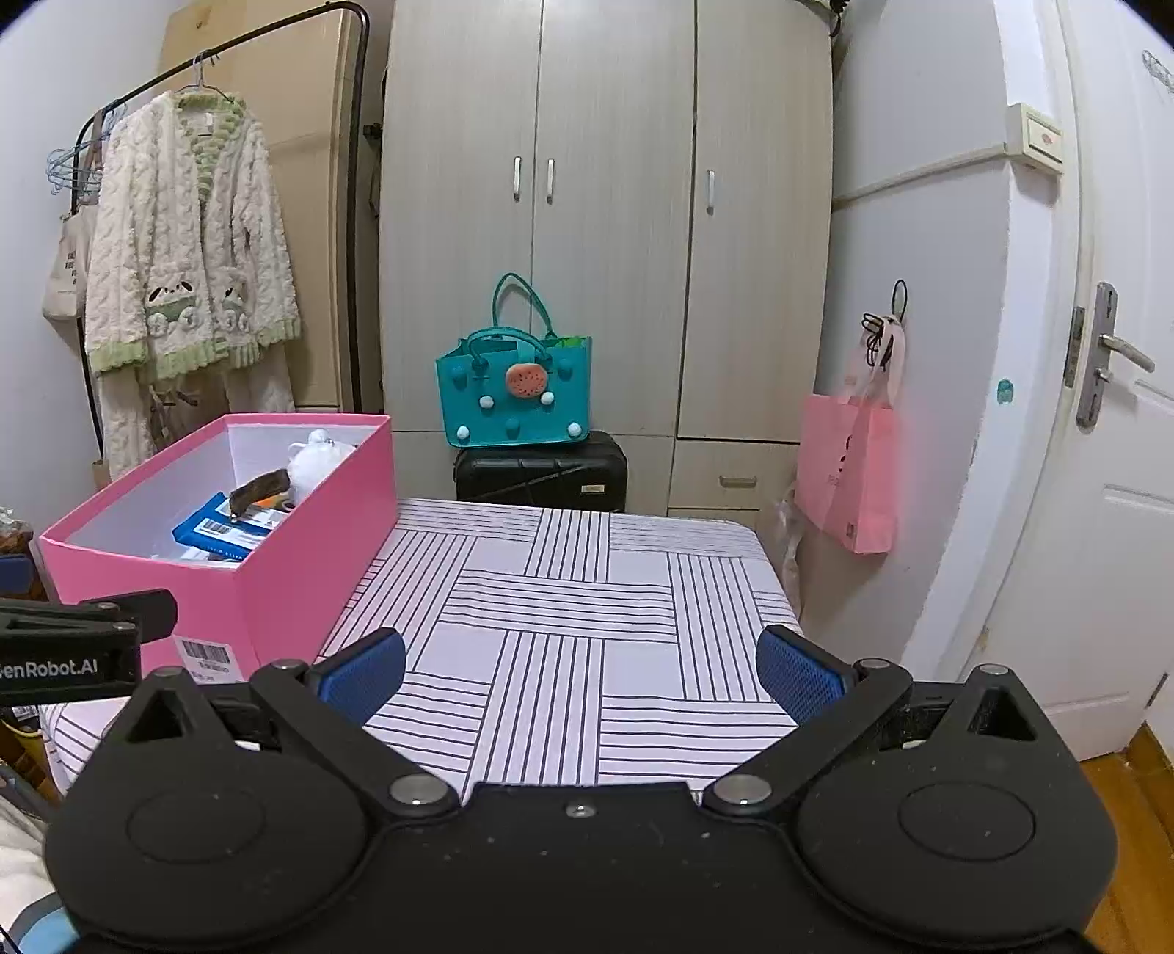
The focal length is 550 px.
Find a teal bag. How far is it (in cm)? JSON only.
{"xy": [507, 385], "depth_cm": 103.6}
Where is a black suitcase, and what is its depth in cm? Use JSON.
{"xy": [585, 475], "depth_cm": 110.3}
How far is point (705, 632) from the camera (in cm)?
40.8
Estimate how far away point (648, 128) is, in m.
0.997
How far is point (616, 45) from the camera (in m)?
0.902
